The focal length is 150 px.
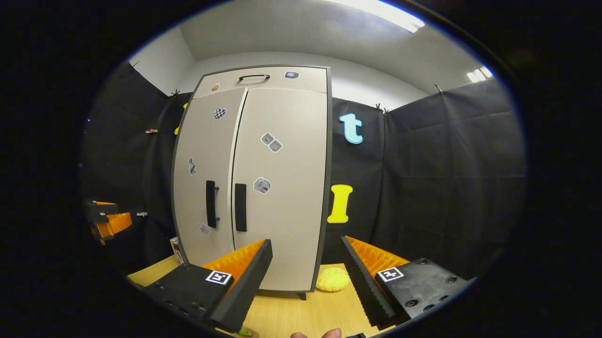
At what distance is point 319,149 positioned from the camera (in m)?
0.411

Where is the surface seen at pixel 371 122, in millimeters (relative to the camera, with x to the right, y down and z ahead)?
(585, -478, 1116)

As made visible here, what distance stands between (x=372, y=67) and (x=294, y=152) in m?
3.580

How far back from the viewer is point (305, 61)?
6.732 ft

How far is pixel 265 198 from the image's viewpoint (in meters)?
0.362

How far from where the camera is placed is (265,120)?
37.6 cm

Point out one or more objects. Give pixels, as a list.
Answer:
- wooden counter (291, 314)

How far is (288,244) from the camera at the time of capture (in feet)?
1.228

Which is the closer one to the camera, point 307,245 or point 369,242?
point 307,245

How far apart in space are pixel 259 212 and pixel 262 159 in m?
0.151

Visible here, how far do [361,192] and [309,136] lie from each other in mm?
815

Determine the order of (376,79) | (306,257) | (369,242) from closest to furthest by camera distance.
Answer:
1. (306,257)
2. (369,242)
3. (376,79)

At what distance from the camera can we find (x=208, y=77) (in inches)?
16.24

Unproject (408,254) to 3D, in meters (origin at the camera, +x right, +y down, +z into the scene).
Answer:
(0.692, 0.608, 0.656)

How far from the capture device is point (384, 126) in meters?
1.124

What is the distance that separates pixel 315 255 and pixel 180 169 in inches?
20.27

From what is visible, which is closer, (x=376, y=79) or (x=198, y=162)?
(x=198, y=162)

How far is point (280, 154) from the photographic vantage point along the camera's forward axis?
381 millimetres
